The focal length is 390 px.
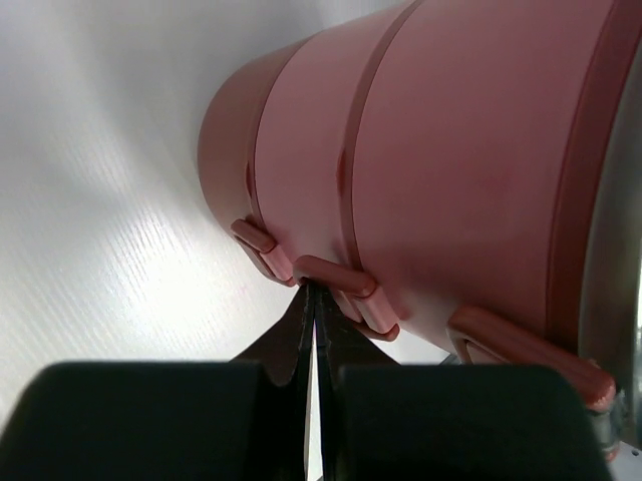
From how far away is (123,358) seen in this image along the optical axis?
0.825ft

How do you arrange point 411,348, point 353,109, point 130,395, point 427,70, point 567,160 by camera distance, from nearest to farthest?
1. point 130,395
2. point 567,160
3. point 427,70
4. point 353,109
5. point 411,348

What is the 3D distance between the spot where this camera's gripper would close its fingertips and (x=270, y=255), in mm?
37

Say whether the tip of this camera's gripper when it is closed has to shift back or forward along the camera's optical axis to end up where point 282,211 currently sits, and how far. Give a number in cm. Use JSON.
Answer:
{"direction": "forward", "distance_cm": 1.9}

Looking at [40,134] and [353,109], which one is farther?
[40,134]

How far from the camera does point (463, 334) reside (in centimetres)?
10.1

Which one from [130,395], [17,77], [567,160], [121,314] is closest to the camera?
[130,395]

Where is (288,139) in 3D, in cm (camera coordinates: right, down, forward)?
(-1.4, -4.2, 15.9)

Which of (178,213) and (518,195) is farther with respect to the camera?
(178,213)

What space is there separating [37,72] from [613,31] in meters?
0.239

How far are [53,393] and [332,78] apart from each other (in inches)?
5.30

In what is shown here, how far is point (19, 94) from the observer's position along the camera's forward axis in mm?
194

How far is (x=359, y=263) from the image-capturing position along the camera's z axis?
0.444 ft

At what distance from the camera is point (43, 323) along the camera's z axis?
22.1 centimetres

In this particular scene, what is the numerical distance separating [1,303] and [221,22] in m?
0.206

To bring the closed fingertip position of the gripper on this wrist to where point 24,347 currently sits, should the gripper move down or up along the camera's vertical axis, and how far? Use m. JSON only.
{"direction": "down", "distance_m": 0.039}

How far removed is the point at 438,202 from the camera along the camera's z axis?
105 millimetres

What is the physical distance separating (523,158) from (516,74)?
0.067ft

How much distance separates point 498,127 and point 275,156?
0.096m

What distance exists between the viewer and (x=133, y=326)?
0.824 feet

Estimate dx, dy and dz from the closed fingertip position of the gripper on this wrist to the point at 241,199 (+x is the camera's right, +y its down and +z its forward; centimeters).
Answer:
(-3.9, -4.2, 4.9)

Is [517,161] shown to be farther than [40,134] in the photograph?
No

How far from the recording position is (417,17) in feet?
0.396

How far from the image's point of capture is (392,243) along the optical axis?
0.394ft

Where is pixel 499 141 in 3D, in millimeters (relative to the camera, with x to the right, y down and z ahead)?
(42, -24, 92)

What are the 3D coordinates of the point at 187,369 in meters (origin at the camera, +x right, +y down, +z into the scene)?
(-0.012, 0.011, 0.033)

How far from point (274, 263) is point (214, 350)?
14.6 centimetres
